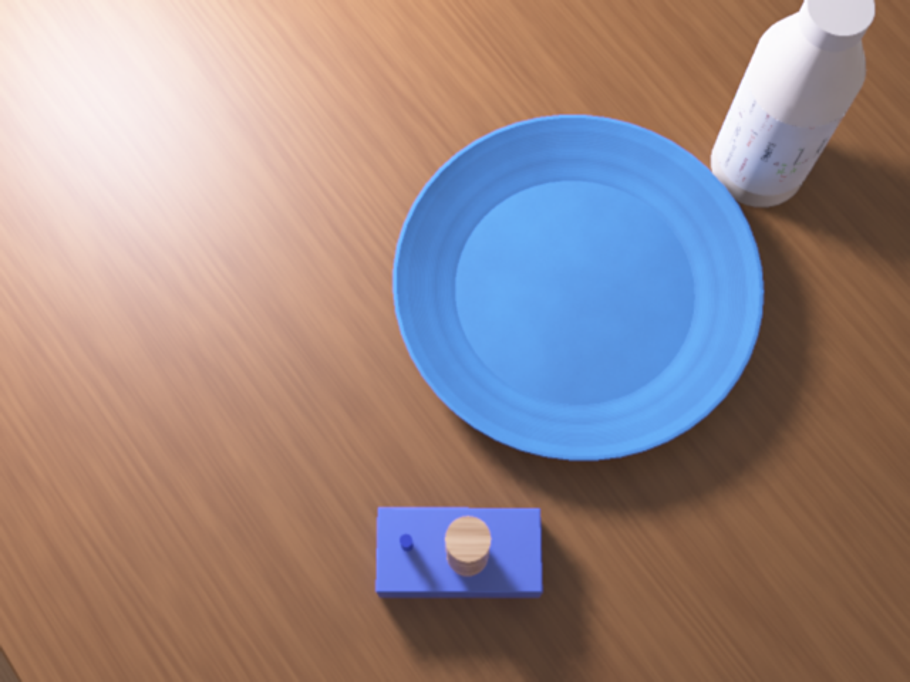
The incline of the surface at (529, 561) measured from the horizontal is 0°.
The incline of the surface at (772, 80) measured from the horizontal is 67°.
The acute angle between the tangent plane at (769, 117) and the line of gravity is 0°.
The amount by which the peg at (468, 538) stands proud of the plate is 50 mm.
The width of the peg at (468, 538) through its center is 20 mm.
